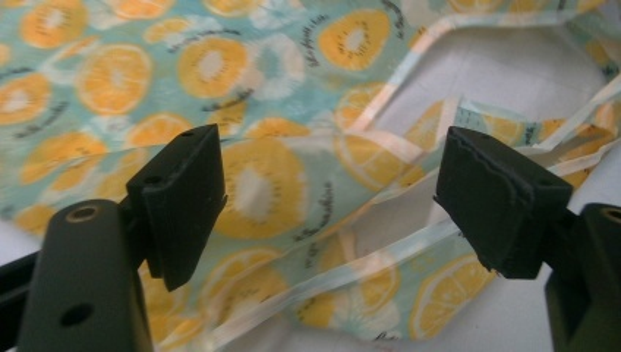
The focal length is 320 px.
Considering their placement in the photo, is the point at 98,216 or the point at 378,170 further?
the point at 378,170

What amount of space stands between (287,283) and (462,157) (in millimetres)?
97

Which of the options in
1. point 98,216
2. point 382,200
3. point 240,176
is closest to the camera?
point 98,216

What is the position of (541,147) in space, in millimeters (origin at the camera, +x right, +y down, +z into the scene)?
(132, -16, 178)

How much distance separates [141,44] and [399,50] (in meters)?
0.169

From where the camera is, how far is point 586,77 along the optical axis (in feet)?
0.675

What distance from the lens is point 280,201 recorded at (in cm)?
13.3

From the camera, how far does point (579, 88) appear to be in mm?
203

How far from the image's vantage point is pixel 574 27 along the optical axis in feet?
0.691

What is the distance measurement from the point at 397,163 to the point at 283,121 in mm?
77

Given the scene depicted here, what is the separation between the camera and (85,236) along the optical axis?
6.4cm

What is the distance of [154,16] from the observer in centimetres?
22.0

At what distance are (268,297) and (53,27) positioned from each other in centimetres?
22.4

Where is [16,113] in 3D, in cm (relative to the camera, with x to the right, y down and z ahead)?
(-17.8, -3.8, 19.2)

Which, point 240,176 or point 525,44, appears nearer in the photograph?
point 240,176

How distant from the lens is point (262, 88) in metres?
0.195

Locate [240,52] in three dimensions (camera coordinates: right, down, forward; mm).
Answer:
(-44, -79, 202)

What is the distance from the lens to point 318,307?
15.1 centimetres

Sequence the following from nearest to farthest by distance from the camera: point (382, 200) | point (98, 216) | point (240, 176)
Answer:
point (98, 216)
point (240, 176)
point (382, 200)

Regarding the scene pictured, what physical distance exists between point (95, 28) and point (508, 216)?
0.262 m

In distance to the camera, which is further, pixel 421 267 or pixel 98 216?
pixel 421 267

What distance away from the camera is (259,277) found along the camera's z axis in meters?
0.145

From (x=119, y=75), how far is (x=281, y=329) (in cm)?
18.2
